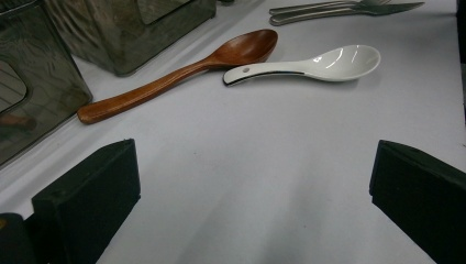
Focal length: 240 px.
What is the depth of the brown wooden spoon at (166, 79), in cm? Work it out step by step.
Physical span ≈ 17.5 cm
Endpoints: (78, 111), (277, 39)
Span in the image = √((277 − 78)² + (111 − 39)²) = 212 px
Depth = focal length × physical span / span in the image = 240 × 17.5 / 212 = 19.8 cm
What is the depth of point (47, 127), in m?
0.164
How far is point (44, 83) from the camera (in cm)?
15.1
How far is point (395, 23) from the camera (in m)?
0.288
